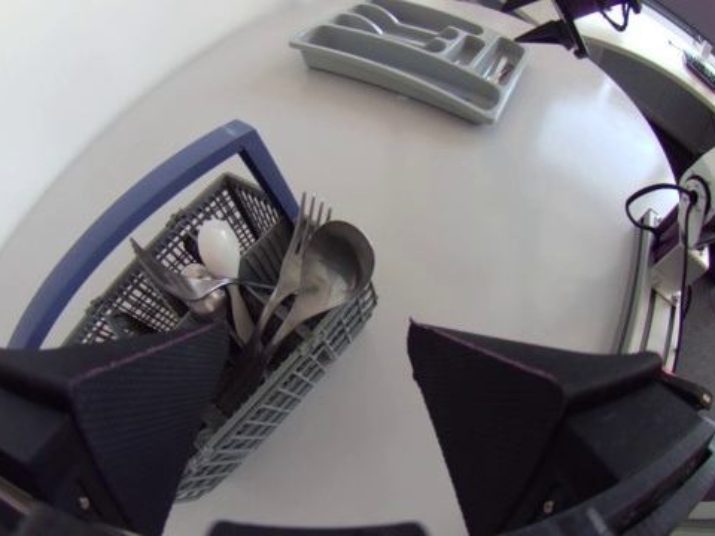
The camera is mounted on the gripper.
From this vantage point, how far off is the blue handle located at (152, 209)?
128 mm
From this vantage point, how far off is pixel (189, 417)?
74 mm
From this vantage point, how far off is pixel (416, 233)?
358 mm
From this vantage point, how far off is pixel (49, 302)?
103 mm
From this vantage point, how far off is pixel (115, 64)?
444 mm
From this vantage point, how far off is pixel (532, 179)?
383 mm
